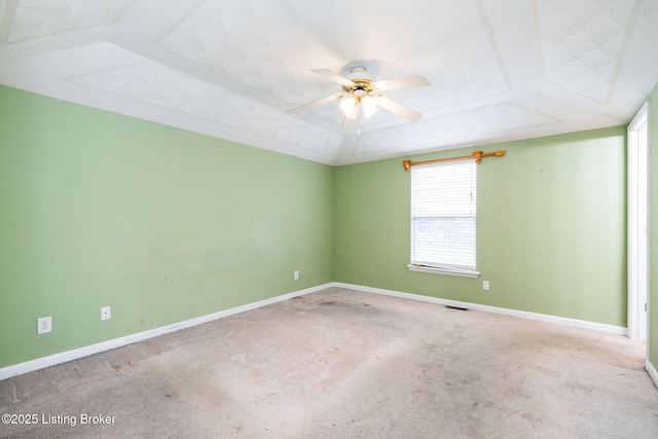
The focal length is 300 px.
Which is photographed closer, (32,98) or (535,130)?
(32,98)

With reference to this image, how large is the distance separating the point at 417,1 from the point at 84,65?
2411mm

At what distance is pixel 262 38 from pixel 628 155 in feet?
12.2

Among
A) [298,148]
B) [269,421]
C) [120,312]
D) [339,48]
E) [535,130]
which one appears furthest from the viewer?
[298,148]

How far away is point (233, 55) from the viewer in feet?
7.57

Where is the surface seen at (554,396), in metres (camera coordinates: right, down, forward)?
(1.51, 1.18, 2.04)

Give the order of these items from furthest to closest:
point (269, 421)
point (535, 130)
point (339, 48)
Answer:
point (535, 130)
point (339, 48)
point (269, 421)

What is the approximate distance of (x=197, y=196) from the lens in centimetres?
347

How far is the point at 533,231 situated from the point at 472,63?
2.32 meters

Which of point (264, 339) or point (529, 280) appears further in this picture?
point (529, 280)

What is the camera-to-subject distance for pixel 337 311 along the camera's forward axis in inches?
157

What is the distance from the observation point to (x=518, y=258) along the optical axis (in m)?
3.78

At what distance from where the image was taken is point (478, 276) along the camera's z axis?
4039 millimetres

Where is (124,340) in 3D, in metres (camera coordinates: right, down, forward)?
(-1.90, 1.13, 2.84)

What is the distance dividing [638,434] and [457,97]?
9.12 ft

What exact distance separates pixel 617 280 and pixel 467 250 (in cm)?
151

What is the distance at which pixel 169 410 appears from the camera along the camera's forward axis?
1.88 meters

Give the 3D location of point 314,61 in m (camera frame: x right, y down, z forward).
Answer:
(-0.12, -1.23, 2.37)

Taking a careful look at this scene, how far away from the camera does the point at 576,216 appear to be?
135 inches

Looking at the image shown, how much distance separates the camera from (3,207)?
2.25 m

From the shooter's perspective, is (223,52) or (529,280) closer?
(223,52)

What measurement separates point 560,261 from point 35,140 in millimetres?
5212

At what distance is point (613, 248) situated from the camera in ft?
10.6
